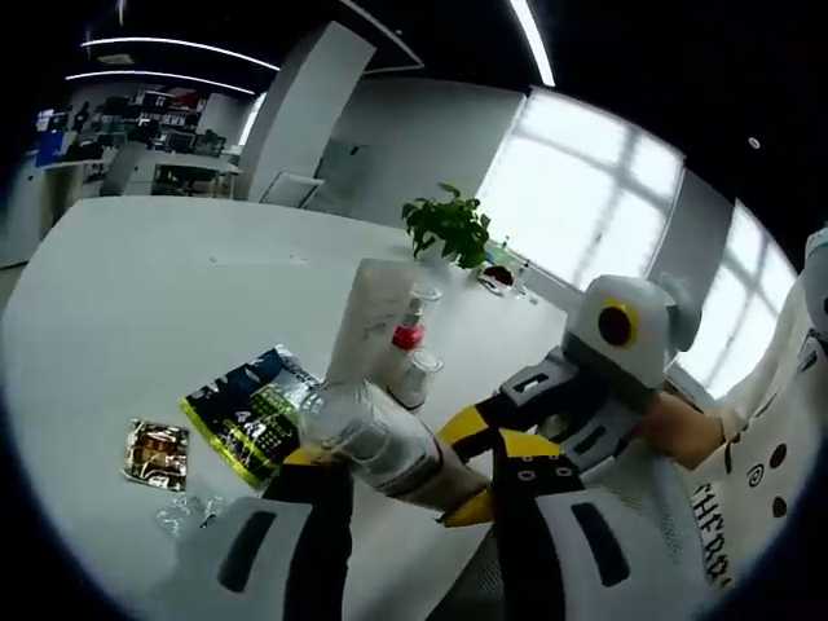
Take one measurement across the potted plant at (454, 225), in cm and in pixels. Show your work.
True size ≈ 36.1 cm
Edges: (402, 213), (488, 233)
Apparent size = sqrt((488 - 402)^2 + (233 - 213)^2) = 88 px
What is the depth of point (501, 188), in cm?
235.5
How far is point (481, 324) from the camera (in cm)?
74.0
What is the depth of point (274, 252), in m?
0.565
